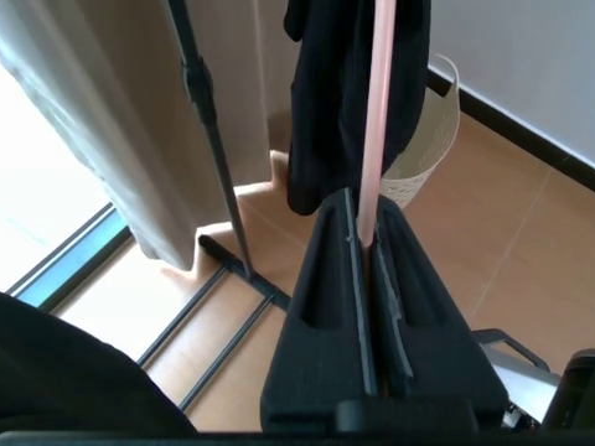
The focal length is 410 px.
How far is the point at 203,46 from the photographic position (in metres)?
0.794

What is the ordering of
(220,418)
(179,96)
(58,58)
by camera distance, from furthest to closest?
(220,418)
(179,96)
(58,58)

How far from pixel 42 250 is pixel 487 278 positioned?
1.292 m

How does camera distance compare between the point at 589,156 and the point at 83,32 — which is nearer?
the point at 83,32

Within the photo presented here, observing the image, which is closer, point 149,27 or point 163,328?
point 149,27

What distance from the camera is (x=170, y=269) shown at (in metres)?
1.226

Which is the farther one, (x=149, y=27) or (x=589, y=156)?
(x=589, y=156)

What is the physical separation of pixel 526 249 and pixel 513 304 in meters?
0.200

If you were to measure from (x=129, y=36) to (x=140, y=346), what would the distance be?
31.70 inches

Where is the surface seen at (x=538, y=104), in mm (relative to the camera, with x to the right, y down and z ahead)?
(806, -398, 1298)

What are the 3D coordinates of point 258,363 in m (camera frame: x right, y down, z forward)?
(-0.104, 0.378, 1.105)

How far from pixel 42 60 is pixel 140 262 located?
798 millimetres

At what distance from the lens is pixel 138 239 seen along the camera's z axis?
1.079 metres

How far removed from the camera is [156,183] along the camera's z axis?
85.0 cm

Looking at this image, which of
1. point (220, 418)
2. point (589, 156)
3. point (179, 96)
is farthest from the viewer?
point (589, 156)

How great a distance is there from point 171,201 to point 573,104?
123.6 cm

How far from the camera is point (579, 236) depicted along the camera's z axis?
1.291 meters

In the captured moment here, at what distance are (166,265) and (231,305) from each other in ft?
0.758

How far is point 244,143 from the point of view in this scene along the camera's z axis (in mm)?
1070

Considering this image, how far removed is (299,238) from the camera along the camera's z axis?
4.179 ft

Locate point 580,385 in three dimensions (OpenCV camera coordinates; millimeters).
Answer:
(264, 153, 358)

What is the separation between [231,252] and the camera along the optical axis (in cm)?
125.0

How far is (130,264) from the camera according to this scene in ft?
4.053
